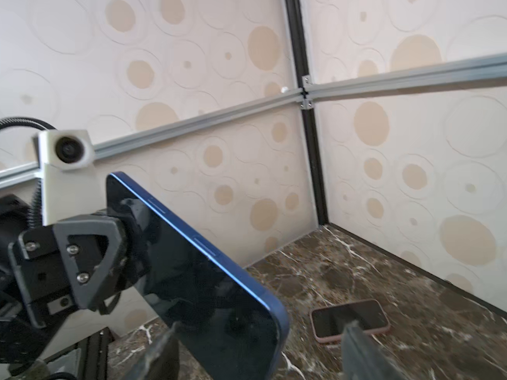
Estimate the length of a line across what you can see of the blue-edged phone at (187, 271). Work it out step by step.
Real span ~ 14.5 cm
Edges: (107, 177), (272, 371)
Apparent span = sqrt((272 - 107)**2 + (371 - 177)**2) = 255 px
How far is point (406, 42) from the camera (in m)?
0.509
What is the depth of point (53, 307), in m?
0.196
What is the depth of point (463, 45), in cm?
43.3
